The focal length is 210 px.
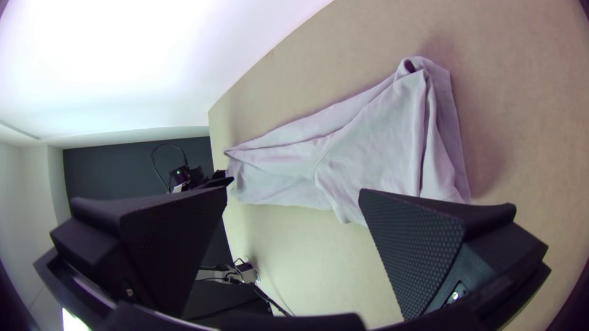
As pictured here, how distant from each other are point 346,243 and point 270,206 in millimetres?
243

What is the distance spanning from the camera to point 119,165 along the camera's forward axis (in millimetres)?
1422

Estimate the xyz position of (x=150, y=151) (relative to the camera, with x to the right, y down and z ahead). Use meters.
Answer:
(-1.293, 0.107, 1.594)

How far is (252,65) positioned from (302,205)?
1.304 feet

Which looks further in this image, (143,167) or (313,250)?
(143,167)

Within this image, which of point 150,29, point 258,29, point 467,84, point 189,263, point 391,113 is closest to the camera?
point 189,263

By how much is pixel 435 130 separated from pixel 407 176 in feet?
0.214

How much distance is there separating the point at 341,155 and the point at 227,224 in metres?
0.756

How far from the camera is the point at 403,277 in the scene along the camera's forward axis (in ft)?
0.202

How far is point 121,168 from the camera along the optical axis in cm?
143.2

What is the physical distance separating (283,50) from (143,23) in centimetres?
29.3

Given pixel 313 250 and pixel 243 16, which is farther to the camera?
pixel 313 250

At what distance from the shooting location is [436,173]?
183 millimetres

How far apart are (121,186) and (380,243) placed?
2.124m

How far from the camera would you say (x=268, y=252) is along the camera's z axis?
556mm

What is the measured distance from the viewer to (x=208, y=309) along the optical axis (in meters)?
1.205

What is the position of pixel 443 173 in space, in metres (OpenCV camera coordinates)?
(0.158, 0.036, 0.180)

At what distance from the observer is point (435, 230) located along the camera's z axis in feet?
0.157

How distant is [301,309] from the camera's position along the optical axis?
446 millimetres

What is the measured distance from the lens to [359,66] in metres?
0.272

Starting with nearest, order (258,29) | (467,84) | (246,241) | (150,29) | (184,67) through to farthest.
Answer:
(467,84) → (150,29) → (258,29) → (184,67) → (246,241)

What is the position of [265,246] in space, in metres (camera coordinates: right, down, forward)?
(-0.083, 0.315, 0.566)

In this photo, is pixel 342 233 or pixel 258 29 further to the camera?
pixel 258 29
